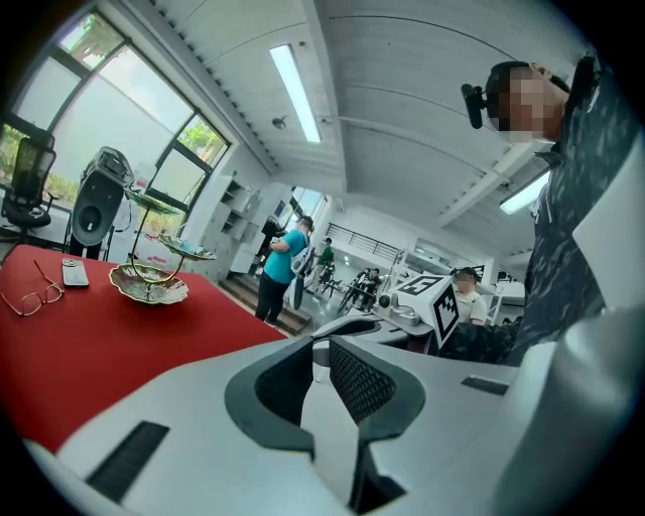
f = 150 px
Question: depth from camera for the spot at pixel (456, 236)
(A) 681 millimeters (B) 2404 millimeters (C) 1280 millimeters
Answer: B

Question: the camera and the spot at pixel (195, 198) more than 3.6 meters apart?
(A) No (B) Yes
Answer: A

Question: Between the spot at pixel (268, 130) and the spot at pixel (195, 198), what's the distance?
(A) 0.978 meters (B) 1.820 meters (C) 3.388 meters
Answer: B

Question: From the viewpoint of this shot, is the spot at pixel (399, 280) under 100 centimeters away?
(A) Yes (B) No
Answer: B

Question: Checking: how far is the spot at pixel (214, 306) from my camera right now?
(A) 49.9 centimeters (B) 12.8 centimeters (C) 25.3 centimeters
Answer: A

